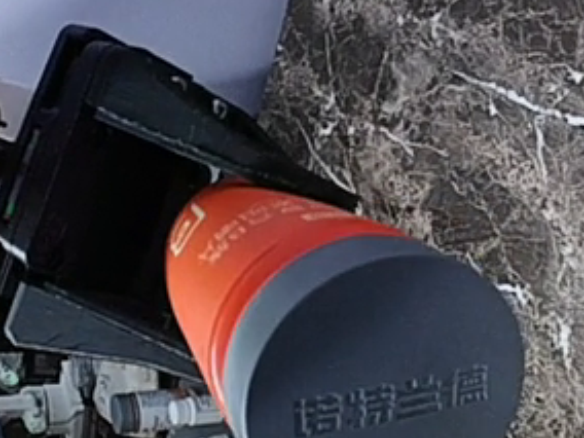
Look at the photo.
The spot at x=227, y=428 is more remote from the camera than the spot at x=175, y=266 by 0.64 metres.
The segment joining the spot at x=3, y=301 and the spot at x=157, y=408 has a length of 0.66 metres.
From where the picture was taken, the spot at x=268, y=365 is about 0.11 metres away.
Of the two, the spot at x=3, y=301 and the spot at x=373, y=251, the farther is the spot at x=3, y=301.
The distance between the lens and the spot at x=159, y=260 is 0.24 metres.
In camera coordinates, the spot at x=157, y=408 has a depth of 0.83 metres.
